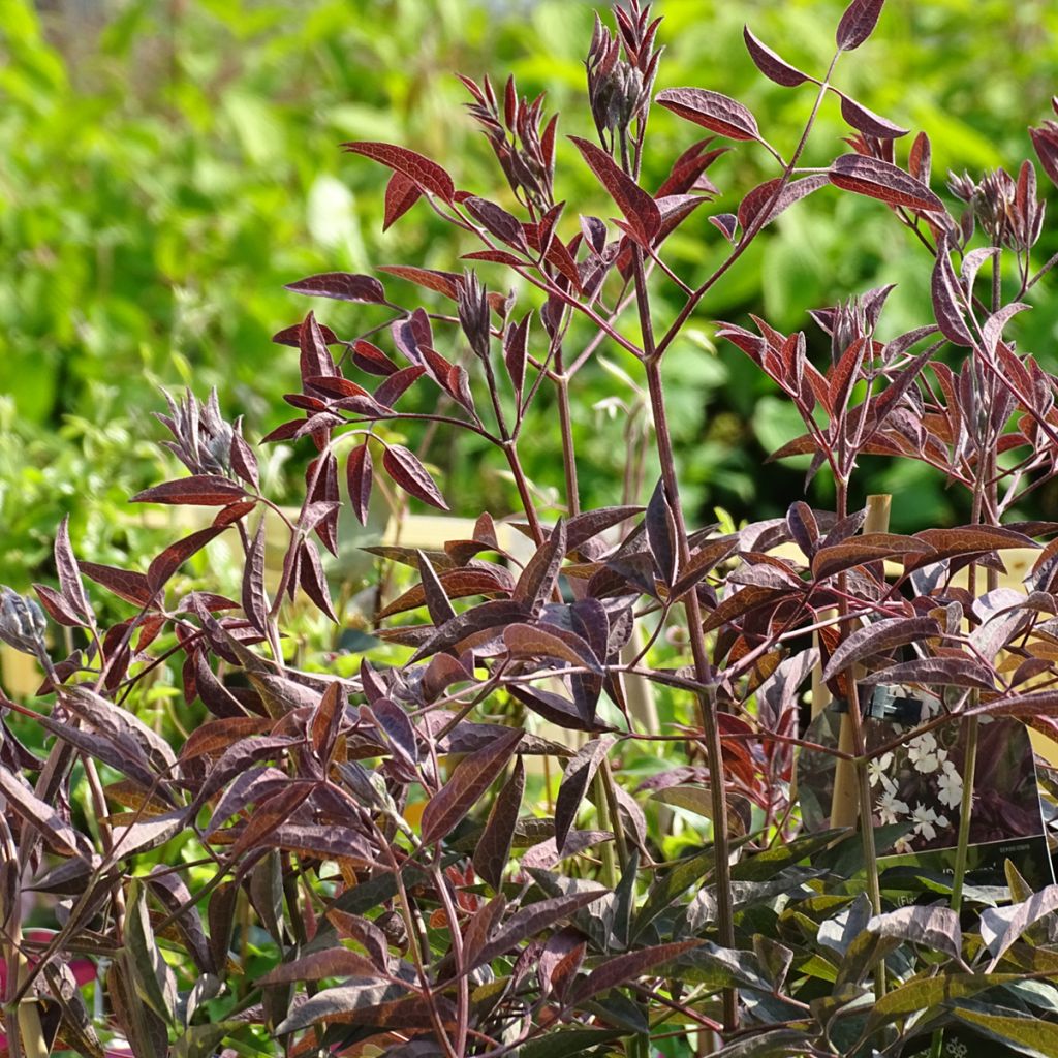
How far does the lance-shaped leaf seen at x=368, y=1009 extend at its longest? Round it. 7 cm
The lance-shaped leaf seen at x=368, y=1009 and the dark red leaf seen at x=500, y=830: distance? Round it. 9 cm
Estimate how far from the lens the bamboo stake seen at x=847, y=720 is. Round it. 105 cm
